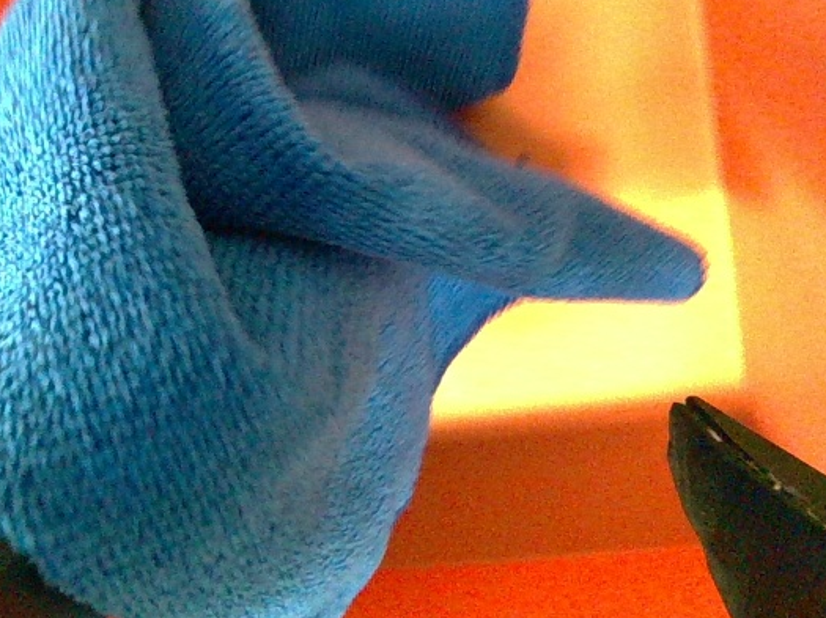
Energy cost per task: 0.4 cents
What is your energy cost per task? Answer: 0.4 cents
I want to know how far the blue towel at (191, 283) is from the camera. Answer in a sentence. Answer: The depth of the blue towel at (191, 283) is 6.8 centimetres.
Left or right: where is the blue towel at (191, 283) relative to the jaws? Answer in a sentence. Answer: The blue towel at (191, 283) lies to the gripper's left.
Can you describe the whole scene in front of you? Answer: A piece of blue, textured cloth fills the left side of the view, with a folded corner pointing to the right. Behind it is an orange-red surface with a bright yellow patch of light. The dark tip of what looks like a gripper finger shows at the lower right.
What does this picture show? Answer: It shows a close-up of a crumpled blue cloth against a bright orange and yellow background, with a dark pointed tip at the lower right.
